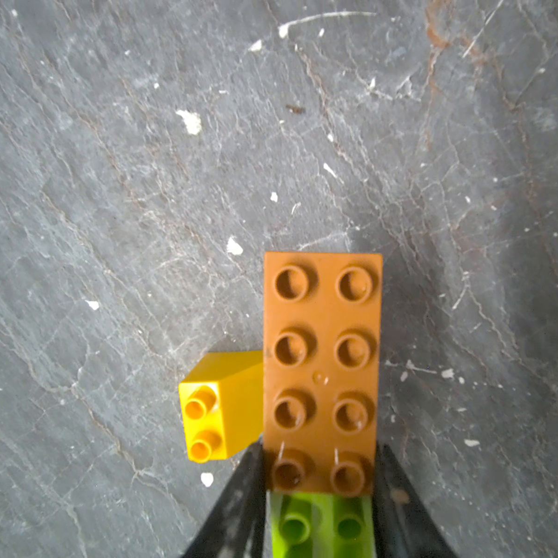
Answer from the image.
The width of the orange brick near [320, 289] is 3.0 cm.
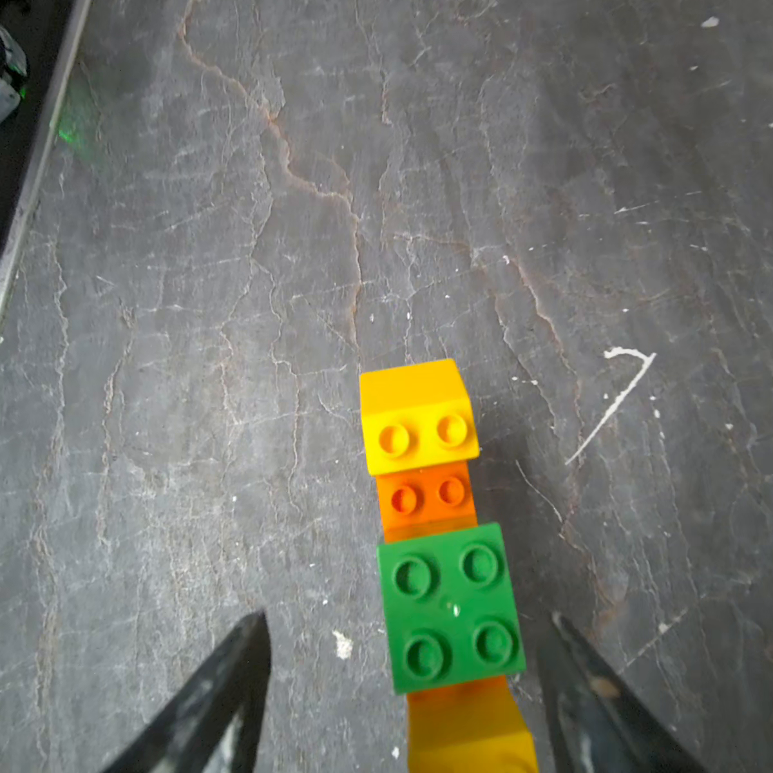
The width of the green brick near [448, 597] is 3.1 cm.
